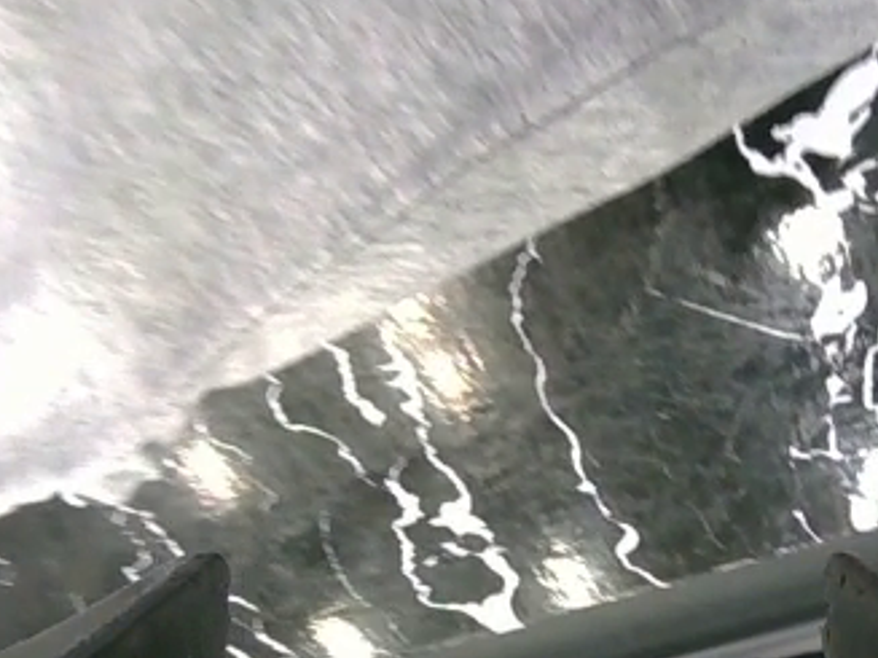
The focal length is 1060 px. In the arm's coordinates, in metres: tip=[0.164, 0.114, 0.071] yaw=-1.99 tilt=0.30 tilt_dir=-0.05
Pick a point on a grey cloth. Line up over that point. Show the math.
Grey cloth: pixel (81, 100)
Where the gripper would land: (559, 362)
Offset right in the picture ≈ -0.080 m
Offset up in the picture ≈ 0.051 m
Picture right, in the arm's axes = (cos(yaw), sin(yaw)) = (cos(-1.99), sin(-1.99)) = (-0.407, -0.913)
Picture up, in the arm's axes = (-sin(yaw), cos(yaw)) = (0.913, -0.407)
Move = offset right * picture right + offset up * picture up = -0.080 * (-0.407, -0.913) + 0.051 * (0.913, -0.407) = (0.079, 0.052) m
New position = tip + move = (0.164, 0.114) + (0.079, 0.052) = (0.243, 0.166) m
Distance to move = sqrt(0.079^2 + 0.052^2) = 0.095 m
Lined up before moving (within 0.02 m)? 0.095 >= 0.02, so no
